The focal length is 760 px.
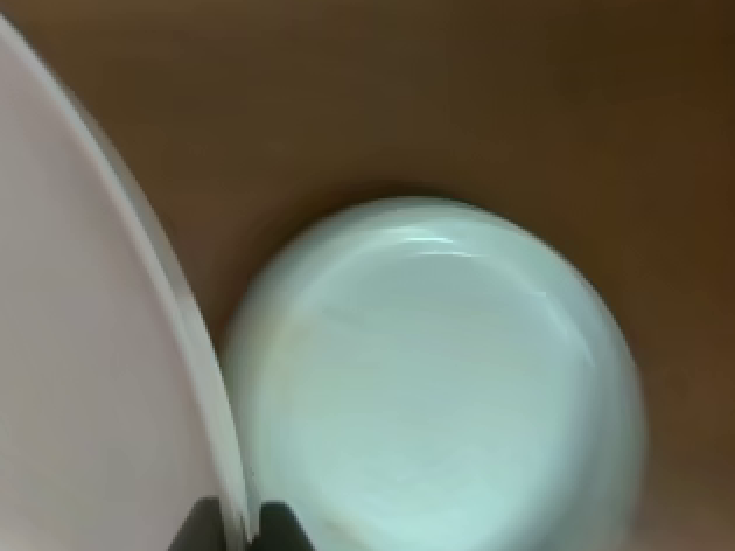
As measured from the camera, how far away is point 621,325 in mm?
402

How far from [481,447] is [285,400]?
0.10 metres

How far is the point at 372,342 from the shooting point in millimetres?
351

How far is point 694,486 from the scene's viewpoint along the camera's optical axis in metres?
0.41

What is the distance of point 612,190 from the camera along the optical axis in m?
0.41

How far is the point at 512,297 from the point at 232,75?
168 mm

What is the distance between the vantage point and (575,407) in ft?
1.24

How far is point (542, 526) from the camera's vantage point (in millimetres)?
366

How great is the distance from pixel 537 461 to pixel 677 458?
0.08m

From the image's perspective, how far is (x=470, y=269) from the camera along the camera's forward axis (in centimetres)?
36.5

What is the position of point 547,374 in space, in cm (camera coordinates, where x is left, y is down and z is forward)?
(-8.2, 4.6, 37.5)

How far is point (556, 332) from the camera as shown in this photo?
0.38 metres

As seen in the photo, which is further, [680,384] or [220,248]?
[680,384]

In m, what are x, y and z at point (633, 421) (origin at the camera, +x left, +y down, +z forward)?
(-0.123, 0.069, 0.385)

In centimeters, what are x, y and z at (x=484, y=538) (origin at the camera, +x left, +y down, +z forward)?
(-5.1, 11.9, 35.9)

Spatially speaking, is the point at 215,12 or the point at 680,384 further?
the point at 680,384

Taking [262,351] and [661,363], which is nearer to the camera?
[262,351]

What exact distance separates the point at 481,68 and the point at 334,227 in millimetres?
117

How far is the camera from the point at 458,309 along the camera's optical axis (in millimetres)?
364

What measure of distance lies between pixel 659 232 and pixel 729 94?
89 millimetres

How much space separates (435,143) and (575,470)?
0.17 m
